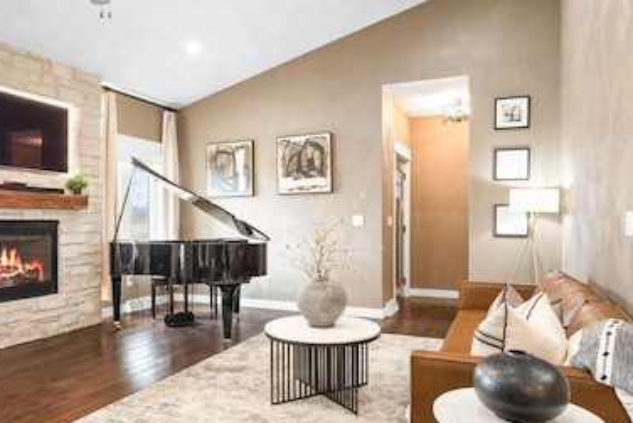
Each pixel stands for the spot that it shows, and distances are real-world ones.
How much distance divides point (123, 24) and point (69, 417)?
141 inches

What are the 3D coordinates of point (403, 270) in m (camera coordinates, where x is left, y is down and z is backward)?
(-1.31, 0.92, -7.28)

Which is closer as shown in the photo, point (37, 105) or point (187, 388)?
point (187, 388)

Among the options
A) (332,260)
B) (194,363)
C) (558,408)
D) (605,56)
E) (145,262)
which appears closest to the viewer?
(558,408)

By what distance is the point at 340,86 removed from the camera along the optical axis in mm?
5986

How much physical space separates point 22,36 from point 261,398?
393 centimetres

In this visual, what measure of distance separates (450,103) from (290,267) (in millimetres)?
3074

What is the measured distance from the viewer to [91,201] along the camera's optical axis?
16.8 feet

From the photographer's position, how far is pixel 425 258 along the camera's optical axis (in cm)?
744

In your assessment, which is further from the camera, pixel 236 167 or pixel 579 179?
pixel 236 167

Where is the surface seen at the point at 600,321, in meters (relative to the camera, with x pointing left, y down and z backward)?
(-1.04, 0.41, -1.78)

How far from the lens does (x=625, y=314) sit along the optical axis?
7.25 ft

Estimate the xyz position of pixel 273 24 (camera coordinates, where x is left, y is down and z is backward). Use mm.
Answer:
(500, -2089, -5262)

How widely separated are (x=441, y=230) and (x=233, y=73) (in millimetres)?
3904

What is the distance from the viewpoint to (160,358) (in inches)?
152

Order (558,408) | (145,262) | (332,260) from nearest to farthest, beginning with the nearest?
(558,408), (145,262), (332,260)

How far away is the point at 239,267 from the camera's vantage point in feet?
14.2

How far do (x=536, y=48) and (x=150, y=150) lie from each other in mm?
4861

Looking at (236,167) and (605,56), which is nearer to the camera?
(605,56)

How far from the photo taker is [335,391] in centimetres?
307

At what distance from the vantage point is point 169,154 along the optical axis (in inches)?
256

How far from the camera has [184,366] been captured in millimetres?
3657

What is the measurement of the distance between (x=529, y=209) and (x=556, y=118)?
3.88 ft
